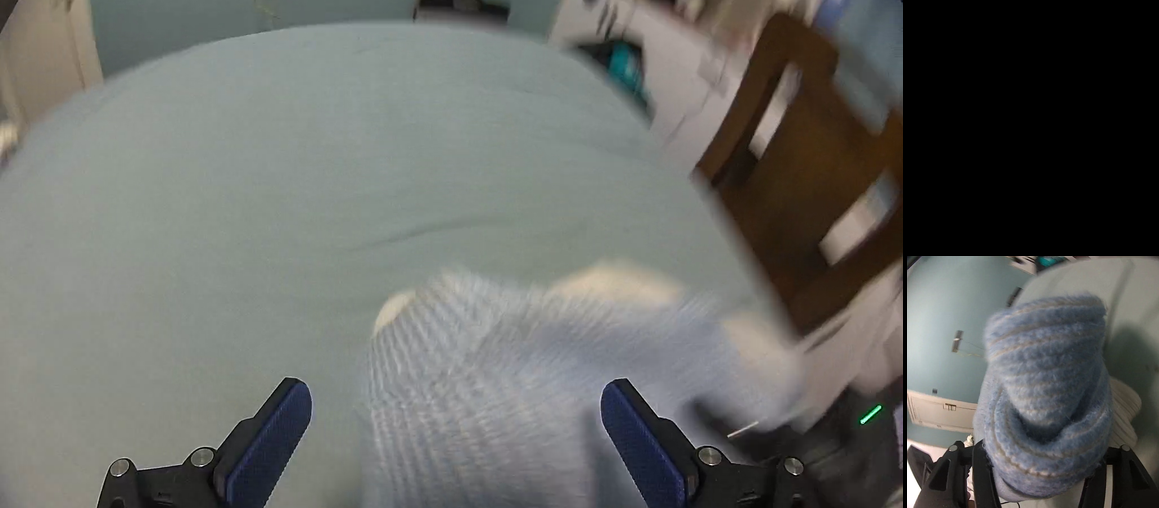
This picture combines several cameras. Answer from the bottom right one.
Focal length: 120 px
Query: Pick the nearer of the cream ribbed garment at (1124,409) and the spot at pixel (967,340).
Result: the cream ribbed garment at (1124,409)
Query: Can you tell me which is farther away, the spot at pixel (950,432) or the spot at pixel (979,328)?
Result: the spot at pixel (950,432)
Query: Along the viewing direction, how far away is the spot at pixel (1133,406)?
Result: 10 centimeters
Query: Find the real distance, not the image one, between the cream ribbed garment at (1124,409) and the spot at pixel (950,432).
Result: 296 centimeters
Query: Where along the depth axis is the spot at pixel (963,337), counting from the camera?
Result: 150 centimeters
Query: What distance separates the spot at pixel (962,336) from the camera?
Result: 149 centimeters
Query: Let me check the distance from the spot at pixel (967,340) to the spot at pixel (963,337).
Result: 9 centimeters
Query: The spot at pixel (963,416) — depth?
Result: 203 centimeters
